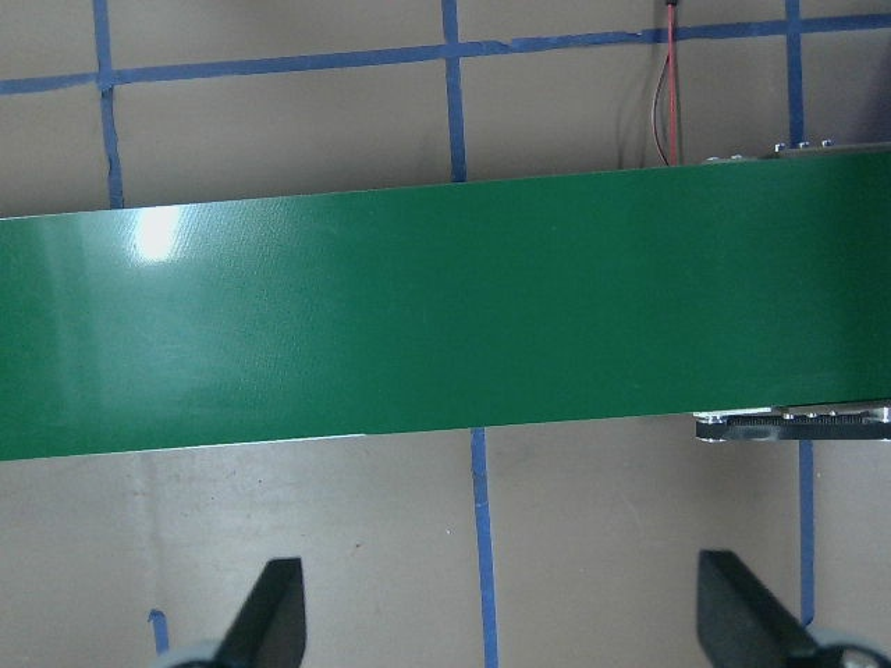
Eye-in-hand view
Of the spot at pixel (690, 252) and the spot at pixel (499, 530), the spot at pixel (499, 530) is lower.
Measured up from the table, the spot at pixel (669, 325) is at 71 mm.
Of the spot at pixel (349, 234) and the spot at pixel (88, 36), the spot at pixel (349, 234) is higher.
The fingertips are 307 mm off the table.
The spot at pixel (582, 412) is 73 mm above the table.
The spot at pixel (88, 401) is 68 mm above the table.
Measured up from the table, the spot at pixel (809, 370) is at 70 mm.
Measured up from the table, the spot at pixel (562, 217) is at 72 mm.
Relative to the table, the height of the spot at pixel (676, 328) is 71 mm.
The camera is 461 mm above the table.
